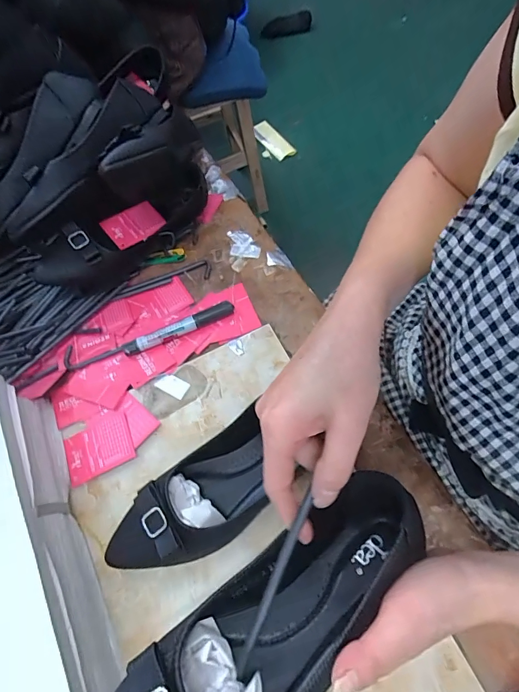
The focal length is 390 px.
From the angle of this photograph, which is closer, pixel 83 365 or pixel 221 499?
pixel 221 499

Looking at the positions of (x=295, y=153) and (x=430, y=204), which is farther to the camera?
(x=295, y=153)

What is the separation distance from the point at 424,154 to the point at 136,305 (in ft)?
1.194

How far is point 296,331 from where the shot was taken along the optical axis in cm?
46.7

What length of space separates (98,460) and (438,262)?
36.7cm

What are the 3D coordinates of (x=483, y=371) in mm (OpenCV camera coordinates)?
(145, 17, 254)

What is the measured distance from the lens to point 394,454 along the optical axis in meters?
0.396

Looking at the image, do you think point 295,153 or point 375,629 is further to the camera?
point 295,153

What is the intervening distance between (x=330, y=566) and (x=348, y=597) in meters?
0.023

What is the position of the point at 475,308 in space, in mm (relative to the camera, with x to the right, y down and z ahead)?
(134, -23, 245)

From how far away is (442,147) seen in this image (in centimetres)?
35.0

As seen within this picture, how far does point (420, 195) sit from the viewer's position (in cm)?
32.9

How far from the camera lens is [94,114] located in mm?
453

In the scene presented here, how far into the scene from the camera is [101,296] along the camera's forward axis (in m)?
0.510

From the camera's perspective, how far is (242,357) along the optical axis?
452 mm

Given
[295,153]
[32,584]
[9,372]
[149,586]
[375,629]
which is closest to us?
[375,629]

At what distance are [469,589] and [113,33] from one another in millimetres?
964

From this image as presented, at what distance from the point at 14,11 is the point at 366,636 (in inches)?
27.90

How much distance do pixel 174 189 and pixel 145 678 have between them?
20.30 inches

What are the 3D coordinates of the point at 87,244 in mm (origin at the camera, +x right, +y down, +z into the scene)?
(-200, -118, 459)

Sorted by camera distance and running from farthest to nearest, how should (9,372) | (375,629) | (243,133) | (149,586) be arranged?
(243,133)
(9,372)
(149,586)
(375,629)

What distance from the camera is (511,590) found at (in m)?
0.238

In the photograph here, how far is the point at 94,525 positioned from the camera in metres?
0.389
